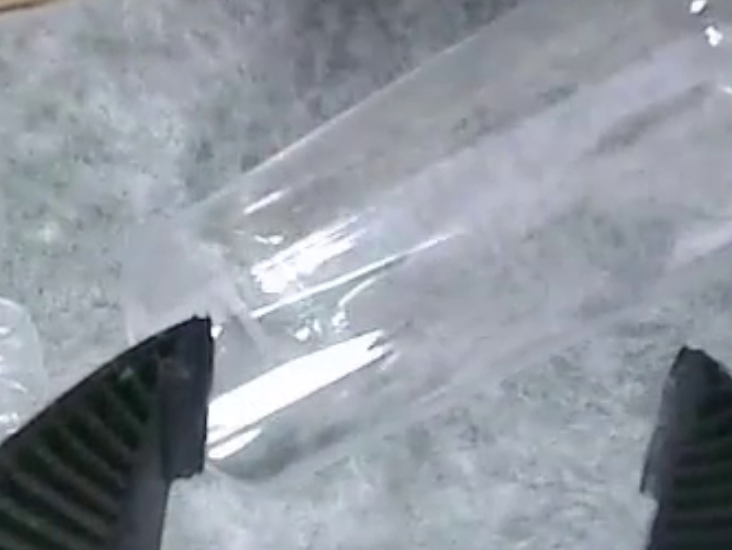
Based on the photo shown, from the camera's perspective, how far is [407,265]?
0.160 meters

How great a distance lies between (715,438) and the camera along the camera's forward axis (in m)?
0.111

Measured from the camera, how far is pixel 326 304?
0.164m

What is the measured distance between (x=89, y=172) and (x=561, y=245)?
0.078 metres

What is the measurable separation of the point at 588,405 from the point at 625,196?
0.035m

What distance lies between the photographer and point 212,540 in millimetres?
181

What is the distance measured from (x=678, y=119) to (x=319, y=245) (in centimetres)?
5.8

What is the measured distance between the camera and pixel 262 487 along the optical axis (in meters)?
0.176

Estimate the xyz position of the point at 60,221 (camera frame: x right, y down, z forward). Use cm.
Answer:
(-5.2, -0.9, 16.8)

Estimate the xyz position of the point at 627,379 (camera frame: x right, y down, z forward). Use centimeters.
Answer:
(4.1, 1.6, 15.9)

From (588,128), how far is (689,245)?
0.076ft

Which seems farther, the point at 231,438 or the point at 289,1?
the point at 231,438

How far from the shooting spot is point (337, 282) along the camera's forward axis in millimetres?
163

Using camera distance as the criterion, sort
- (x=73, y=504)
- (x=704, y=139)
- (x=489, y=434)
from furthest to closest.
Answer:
(x=489, y=434) → (x=704, y=139) → (x=73, y=504)

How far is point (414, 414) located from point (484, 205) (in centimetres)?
3.8

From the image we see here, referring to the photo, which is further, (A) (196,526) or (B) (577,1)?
(A) (196,526)

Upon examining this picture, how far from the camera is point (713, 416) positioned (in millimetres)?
114

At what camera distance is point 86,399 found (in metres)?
0.109

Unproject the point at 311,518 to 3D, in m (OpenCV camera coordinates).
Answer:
(-0.010, 0.042, 0.176)

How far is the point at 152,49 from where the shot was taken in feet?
0.516

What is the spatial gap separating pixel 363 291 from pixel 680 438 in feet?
0.206

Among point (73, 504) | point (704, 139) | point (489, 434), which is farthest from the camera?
point (489, 434)

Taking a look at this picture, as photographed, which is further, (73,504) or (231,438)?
(231,438)
